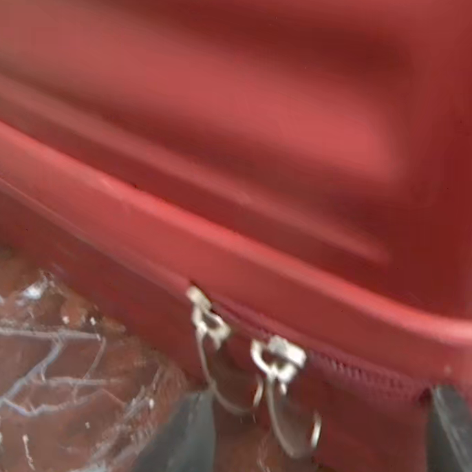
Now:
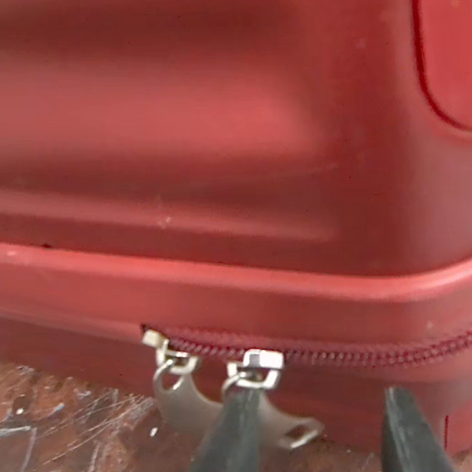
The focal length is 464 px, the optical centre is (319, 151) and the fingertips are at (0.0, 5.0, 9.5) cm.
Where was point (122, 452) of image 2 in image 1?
[182, 379]
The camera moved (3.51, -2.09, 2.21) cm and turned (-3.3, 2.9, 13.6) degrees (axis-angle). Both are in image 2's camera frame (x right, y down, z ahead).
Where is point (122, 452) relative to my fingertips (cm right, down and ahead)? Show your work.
Same point in image 1: (182, 379)
Lens distortion: small
Corrected for the turn = (182, 379) rotated by (3.3, -2.9, -13.6) degrees = (214, 377)
Disparity in x = 214 - 122 = 92 px
Pixels from centre = 214 - 319 = -105 px
Depth = (focal length * move right - pixels from centre * move ahead) / disparity = (464 * 3.51 - (-105) * 2.21) / 92 = (1628.64 - (-232.05)) / 92 = 1860.69 / 92 = 20.2 cm
Right of the camera ≈ -8.6 cm
Down from the camera ≈ 12.3 cm
From the fingertips = (right, down, depth) - fingertips = (-8.6, 12.3, 20.2) - (0.0, 5.0, 9.5) = (-8.6, 7.3, 10.7) cm
If I closed now, would that point be between the fingertips? no
